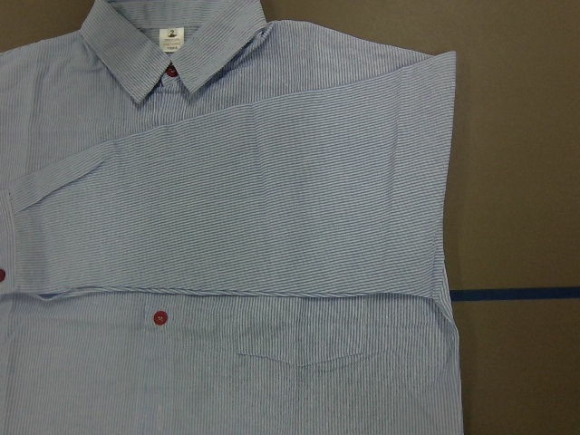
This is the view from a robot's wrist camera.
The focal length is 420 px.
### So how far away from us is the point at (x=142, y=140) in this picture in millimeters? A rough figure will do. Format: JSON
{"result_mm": 409}

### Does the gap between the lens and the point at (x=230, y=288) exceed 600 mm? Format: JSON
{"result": false}

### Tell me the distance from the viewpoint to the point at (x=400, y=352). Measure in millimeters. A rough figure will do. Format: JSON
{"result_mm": 365}

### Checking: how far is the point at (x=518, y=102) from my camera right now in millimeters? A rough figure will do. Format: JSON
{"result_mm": 386}

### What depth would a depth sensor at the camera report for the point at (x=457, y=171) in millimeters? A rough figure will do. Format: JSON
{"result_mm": 383}

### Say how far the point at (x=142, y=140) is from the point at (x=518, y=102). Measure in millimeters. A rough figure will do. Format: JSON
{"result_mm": 357}

